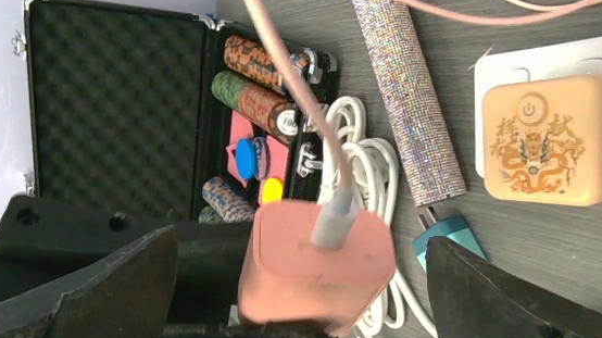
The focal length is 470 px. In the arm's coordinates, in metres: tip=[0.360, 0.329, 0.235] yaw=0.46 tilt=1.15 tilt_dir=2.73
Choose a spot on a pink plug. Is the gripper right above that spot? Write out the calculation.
Pink plug: pixel (309, 284)
Going straight down, the gripper lands at: (300, 241)
Offset right in the picture: about 0.018 m
Offset up in the picture: about -0.008 m
Picture right, in the arm's axes = (cos(yaw), sin(yaw)) = (cos(0.46), sin(0.46)) = (0.896, 0.444)
Picture up, in the arm's axes = (-sin(yaw), cos(yaw)) = (-0.444, 0.896)
Move = offset right * picture right + offset up * picture up = 0.018 * (0.896, 0.444) + (-0.008) * (-0.444, 0.896) = (0.020, 0.001) m
Goal = tip + move = (0.360, 0.329) + (0.020, 0.001) = (0.380, 0.330) m
Length of the move = sqrt(0.020^2 + 0.001^2) = 0.02002 m
Lined up (within 0.02 m)? 0.02002 >= 0.02, so no
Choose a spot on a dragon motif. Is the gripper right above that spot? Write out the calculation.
Dragon motif: pixel (539, 151)
Going straight down, the gripper lands at: (300, 241)
Offset right in the picture: about 0.007 m
Offset up in the picture: about 0.027 m
Picture right, in the arm's axes = (cos(yaw), sin(yaw)) = (cos(0.46), sin(0.46)) = (0.896, 0.444)
Picture up, in the arm's axes = (-sin(yaw), cos(yaw)) = (-0.444, 0.896)
Move = offset right * picture right + offset up * picture up = 0.007 * (0.896, 0.444) + 0.027 * (-0.444, 0.896) = (-0.006, 0.027) m
Goal = tip + move = (0.360, 0.329) + (-0.006, 0.027) = (0.354, 0.356) m
Length of the move = sqrt((-0.006)^2 + 0.027^2) = 0.028 m
Lined up (within 0.02 m)? 0.028 >= 0.02, so no
